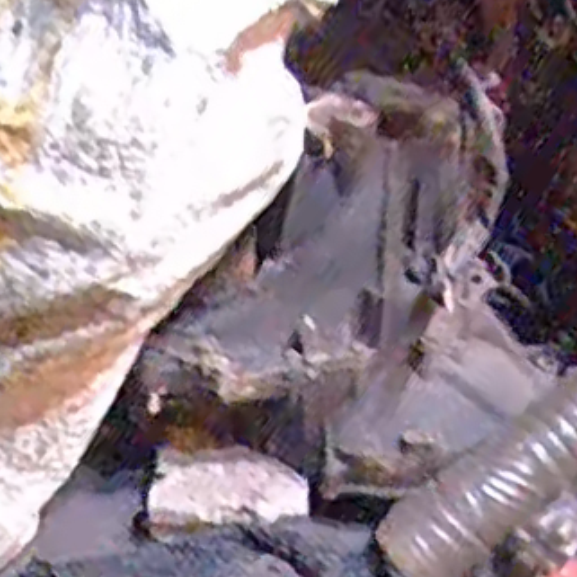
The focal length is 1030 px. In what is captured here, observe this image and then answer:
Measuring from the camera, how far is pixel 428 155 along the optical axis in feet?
3.059

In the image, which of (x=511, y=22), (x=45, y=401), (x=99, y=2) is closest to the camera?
(x=99, y=2)

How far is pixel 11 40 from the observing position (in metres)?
0.700

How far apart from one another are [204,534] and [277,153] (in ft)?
1.299

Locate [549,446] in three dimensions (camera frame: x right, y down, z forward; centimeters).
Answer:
(24.3, 14.8, 95.9)

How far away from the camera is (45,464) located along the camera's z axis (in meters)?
0.950

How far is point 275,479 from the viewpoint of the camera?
3.366 ft

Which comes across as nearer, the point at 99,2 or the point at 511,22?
the point at 99,2

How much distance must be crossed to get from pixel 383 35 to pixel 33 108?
14.32 inches

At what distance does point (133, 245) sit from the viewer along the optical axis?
0.752m

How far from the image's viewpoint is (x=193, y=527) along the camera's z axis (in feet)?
3.352

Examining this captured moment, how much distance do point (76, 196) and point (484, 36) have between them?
1.226 ft

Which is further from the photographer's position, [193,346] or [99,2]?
[193,346]

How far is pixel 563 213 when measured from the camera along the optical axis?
3.362ft

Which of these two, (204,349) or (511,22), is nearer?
(511,22)

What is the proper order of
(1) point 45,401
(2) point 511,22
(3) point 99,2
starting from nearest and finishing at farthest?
(3) point 99,2 < (2) point 511,22 < (1) point 45,401

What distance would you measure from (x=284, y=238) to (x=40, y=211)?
11.38 inches

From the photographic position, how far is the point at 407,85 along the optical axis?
3.154 ft

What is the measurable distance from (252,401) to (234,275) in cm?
12.6

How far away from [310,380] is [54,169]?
0.368 meters

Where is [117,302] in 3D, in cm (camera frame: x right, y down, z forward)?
(-13.0, 1.1, 78.8)

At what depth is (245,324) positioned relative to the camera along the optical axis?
97.0 cm

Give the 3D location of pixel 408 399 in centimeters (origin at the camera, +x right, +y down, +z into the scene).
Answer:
(11.9, 11.0, 101.8)
